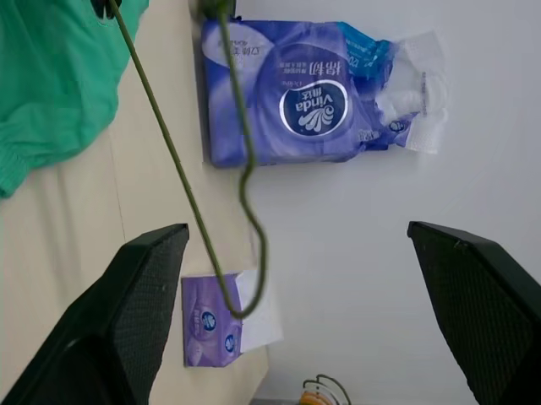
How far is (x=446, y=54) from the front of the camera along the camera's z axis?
1.989 feet

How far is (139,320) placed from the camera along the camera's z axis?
67mm

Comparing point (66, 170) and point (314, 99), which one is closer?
point (66, 170)

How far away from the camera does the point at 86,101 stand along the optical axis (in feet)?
0.910

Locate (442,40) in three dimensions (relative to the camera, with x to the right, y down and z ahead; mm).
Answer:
(324, -298, 606)

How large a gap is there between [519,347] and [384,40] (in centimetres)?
66.5

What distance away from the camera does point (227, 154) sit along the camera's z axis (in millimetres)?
536

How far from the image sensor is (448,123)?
0.619m

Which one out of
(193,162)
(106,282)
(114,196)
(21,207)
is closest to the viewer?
(106,282)

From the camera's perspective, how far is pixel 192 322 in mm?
437

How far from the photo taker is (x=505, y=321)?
0.206 feet

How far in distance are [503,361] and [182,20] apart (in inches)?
23.64

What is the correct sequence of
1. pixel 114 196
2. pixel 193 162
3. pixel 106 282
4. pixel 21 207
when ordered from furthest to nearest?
pixel 193 162
pixel 114 196
pixel 21 207
pixel 106 282

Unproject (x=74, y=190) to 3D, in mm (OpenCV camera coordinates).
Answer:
(-172, -11, 296)

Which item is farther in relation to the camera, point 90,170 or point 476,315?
point 90,170

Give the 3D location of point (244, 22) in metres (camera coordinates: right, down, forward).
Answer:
(-0.036, -0.297, 0.544)

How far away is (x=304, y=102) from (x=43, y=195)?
1.347 ft

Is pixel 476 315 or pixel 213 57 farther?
pixel 213 57

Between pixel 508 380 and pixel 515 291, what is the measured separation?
0.057ft

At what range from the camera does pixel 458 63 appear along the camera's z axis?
23.82 inches

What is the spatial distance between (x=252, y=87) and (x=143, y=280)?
51.3 cm

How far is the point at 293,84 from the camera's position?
55.2cm

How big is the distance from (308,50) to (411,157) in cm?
28.1
